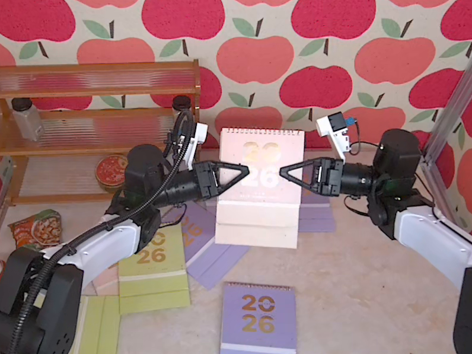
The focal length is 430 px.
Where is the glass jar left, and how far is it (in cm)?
(27, 115), 98.4 cm
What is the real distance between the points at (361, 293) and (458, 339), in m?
0.436
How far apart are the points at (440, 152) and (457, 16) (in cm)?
40.5
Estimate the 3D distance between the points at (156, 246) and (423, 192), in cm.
71.8
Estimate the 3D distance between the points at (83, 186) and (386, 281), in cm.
78.3
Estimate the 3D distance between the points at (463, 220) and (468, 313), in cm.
72.3
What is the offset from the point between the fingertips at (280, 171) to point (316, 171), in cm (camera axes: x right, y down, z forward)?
5.8, 0.0, -2.5
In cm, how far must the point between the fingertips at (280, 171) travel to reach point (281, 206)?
6.4
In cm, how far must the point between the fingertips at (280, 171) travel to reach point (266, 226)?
10.3
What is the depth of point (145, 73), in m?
1.088
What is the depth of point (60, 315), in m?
0.490
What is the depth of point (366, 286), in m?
0.968
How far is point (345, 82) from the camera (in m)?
1.109
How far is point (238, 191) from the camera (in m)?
0.790
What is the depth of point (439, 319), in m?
0.923
